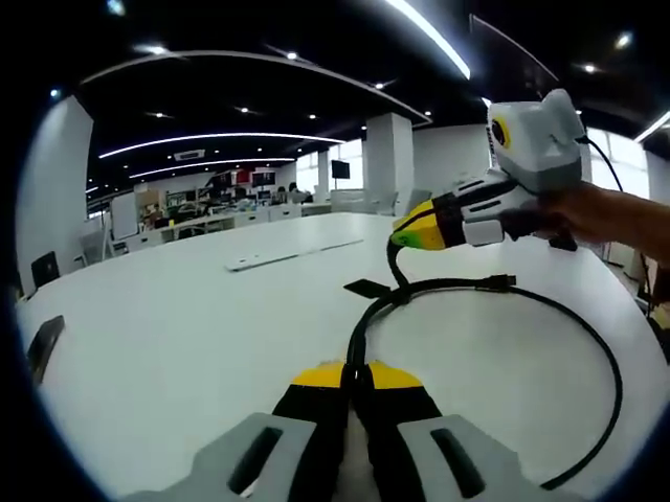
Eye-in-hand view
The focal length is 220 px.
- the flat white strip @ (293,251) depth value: 40.9 centimetres
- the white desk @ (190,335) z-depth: 14.9 centimetres
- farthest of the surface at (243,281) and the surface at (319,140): the surface at (319,140)
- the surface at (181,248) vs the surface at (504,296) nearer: the surface at (504,296)
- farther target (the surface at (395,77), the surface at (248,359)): the surface at (395,77)
